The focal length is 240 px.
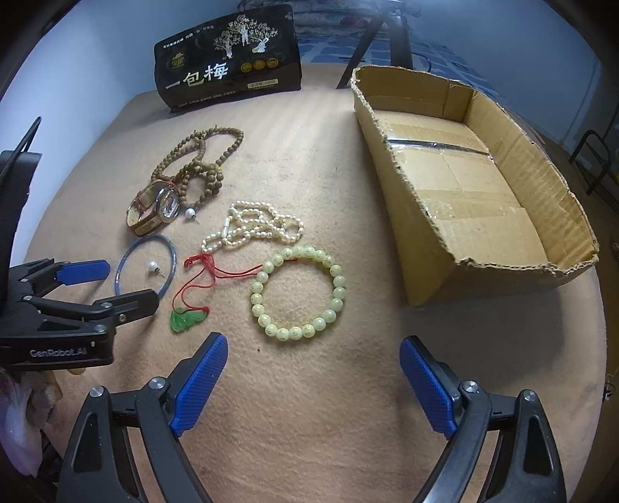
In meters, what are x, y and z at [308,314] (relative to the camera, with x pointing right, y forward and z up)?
(-0.002, 0.141, -0.028)

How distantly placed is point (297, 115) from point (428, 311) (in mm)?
255

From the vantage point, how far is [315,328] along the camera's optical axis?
0.134 metres

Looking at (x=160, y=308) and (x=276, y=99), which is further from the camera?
(x=276, y=99)

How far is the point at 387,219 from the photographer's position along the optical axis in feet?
0.547

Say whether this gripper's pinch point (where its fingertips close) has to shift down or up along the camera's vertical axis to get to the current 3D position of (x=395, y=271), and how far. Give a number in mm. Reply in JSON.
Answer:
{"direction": "up", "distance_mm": 35}

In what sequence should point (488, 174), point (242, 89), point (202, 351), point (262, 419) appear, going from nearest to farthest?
1. point (202, 351)
2. point (262, 419)
3. point (488, 174)
4. point (242, 89)

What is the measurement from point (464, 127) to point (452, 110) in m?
0.028

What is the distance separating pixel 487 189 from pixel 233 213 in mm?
233

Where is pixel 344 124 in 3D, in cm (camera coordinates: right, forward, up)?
(3.7, 22.9, 16.1)

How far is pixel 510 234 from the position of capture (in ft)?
0.482

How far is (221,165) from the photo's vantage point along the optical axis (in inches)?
8.31

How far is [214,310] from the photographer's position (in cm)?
14.6

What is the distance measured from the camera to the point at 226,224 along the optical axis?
0.169 m

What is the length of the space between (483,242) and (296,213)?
0.481 ft

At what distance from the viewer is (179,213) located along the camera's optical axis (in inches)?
7.36

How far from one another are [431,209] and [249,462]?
0.703 ft

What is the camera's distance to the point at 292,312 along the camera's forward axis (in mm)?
143

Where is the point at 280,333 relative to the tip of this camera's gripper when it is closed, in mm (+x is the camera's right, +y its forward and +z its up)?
(-19, 3, -1)

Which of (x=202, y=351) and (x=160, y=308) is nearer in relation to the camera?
(x=202, y=351)

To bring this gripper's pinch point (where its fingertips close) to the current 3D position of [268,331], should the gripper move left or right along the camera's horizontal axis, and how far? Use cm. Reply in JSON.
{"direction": "left", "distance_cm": 2.6}

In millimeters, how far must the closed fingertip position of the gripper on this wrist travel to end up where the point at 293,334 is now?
12

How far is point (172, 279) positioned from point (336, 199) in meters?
0.140

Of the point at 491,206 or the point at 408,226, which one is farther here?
the point at 491,206

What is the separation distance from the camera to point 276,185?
19.0cm

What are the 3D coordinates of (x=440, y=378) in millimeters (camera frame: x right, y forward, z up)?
(50, 75, -42)

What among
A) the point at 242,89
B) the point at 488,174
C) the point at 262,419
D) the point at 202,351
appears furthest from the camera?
the point at 242,89
